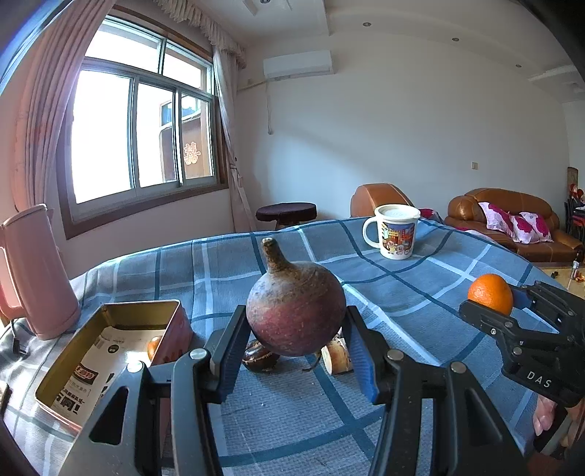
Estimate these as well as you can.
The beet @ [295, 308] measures 1.8 in across.
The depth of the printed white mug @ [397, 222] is 15.6 in.
